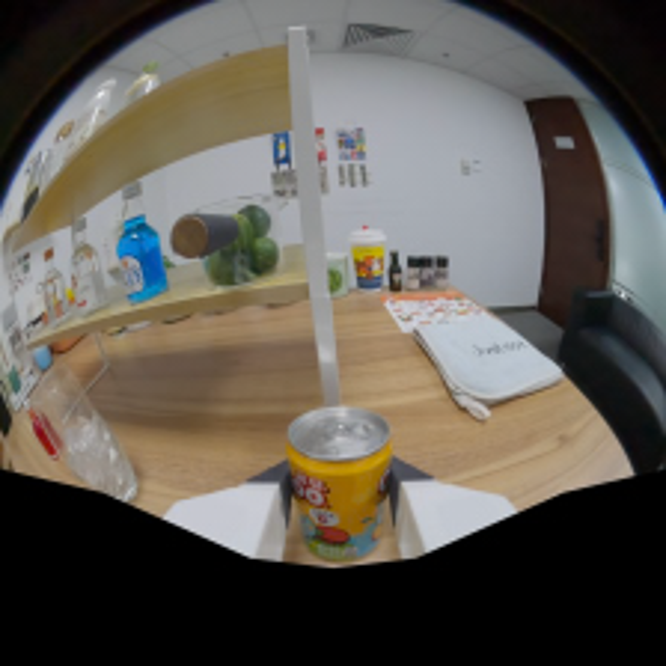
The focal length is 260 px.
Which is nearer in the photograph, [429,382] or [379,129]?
[429,382]

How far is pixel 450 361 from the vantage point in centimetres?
30.2

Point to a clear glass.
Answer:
[81, 438]

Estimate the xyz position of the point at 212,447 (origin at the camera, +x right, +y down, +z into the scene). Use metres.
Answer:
(-0.124, 0.116, 0.229)

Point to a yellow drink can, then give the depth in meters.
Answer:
(340,483), 0.095 meters

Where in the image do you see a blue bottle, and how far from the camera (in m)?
[141, 257], 0.146 m

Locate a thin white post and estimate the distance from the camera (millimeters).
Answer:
(316, 224), 128 millimeters

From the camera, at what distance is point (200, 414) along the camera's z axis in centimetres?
27.5

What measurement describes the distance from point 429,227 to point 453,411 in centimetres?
196.9

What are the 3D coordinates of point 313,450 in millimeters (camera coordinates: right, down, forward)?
(-8, 48, 100)

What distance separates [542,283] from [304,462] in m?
3.079

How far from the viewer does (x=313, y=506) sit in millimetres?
103

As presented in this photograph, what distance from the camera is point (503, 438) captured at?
0.202 meters

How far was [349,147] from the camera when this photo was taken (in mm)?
1552

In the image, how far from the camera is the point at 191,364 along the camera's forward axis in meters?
0.384

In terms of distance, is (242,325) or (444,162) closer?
(242,325)

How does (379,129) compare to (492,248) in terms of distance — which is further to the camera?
(492,248)

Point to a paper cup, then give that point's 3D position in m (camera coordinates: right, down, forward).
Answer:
(370, 257), at (0.083, -0.175, 0.564)

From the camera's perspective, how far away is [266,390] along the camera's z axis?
1.029 feet

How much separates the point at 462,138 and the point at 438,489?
96.88 inches

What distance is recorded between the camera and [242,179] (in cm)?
160.9

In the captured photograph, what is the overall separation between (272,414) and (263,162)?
6.342 ft

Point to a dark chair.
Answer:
(616,373)
